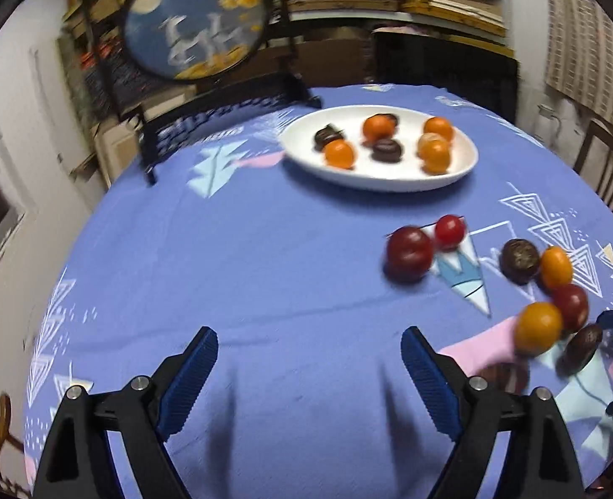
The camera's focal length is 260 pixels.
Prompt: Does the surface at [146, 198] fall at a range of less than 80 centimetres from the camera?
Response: Yes

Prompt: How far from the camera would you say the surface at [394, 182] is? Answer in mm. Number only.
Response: 220

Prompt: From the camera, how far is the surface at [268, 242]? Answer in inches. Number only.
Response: 9.1

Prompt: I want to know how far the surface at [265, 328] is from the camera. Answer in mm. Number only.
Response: 173

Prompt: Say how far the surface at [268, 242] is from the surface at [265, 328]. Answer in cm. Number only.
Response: 8.5

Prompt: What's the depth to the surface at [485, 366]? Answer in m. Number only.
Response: 0.127

